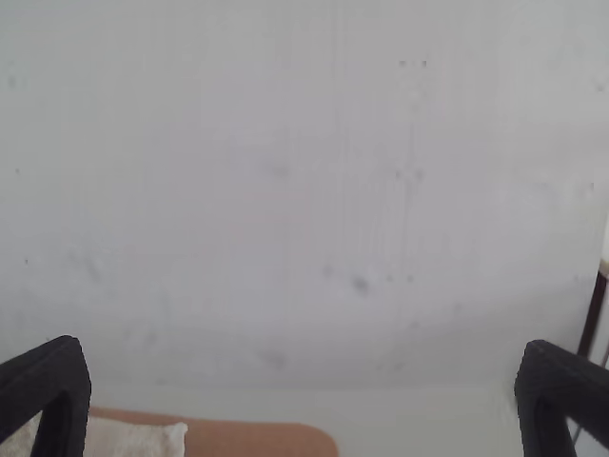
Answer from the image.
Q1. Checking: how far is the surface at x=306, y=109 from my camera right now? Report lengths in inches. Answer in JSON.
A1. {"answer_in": 27}

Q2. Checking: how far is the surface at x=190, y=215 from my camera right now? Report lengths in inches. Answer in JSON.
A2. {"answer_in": 29}

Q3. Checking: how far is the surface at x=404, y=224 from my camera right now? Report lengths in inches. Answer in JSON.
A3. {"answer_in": 30}

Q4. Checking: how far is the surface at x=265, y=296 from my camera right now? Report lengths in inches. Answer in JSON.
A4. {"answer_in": 31}

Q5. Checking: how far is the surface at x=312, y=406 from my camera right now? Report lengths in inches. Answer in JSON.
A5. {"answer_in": 20}

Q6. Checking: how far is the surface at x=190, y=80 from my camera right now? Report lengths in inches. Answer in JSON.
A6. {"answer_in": 26}

